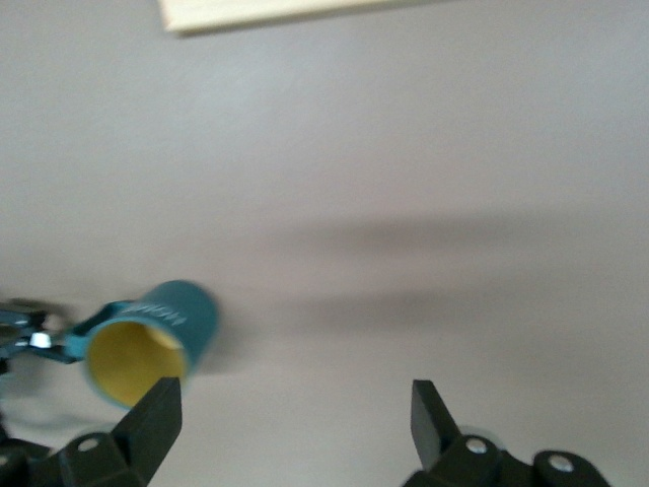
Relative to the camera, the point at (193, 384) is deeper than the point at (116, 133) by 5.8 cm.
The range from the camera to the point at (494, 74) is 33.2 cm.
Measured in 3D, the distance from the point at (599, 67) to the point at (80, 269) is 50.4 cm.
